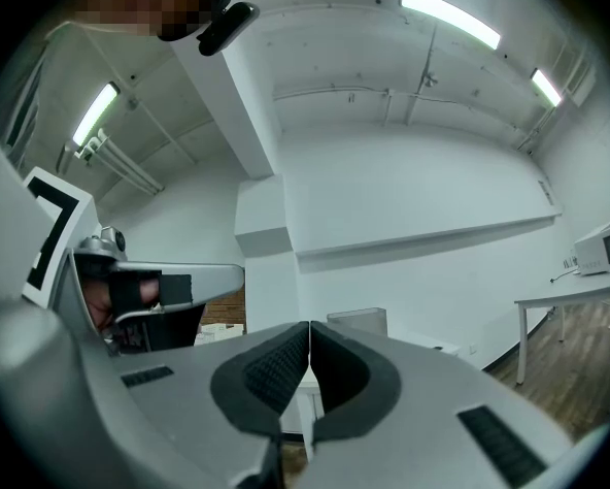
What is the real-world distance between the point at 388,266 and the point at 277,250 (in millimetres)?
898

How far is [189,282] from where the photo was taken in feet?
0.279

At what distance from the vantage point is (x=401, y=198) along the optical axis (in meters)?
1.184

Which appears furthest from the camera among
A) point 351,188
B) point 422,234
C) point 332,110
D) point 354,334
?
point 332,110

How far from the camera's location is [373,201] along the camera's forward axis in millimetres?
1213

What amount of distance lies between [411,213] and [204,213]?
200.5 centimetres

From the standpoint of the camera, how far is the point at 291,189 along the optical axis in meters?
1.383

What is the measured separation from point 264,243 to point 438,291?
146.3 centimetres

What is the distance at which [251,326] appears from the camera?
3.287 ft

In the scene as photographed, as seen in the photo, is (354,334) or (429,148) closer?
(354,334)

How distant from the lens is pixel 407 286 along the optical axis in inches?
42.83

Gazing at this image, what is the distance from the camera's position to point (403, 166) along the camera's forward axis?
1298 millimetres

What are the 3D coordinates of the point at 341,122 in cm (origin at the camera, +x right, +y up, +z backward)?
(44.8, 154.0, -164.4)

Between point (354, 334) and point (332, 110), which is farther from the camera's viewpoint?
point (332, 110)

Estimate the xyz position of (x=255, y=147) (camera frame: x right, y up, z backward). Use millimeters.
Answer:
(-348, 674, -958)

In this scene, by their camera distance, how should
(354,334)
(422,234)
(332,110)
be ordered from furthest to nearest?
(332,110)
(422,234)
(354,334)

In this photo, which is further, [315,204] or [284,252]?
[315,204]

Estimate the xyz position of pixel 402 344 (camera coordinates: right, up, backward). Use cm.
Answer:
(5.1, -5.2, -6.4)

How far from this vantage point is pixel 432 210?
3.606 feet

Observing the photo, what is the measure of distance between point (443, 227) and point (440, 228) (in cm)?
3.7

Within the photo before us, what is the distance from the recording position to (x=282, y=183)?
119.3 cm

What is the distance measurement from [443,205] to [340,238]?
102.6 centimetres

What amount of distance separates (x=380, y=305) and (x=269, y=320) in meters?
0.839
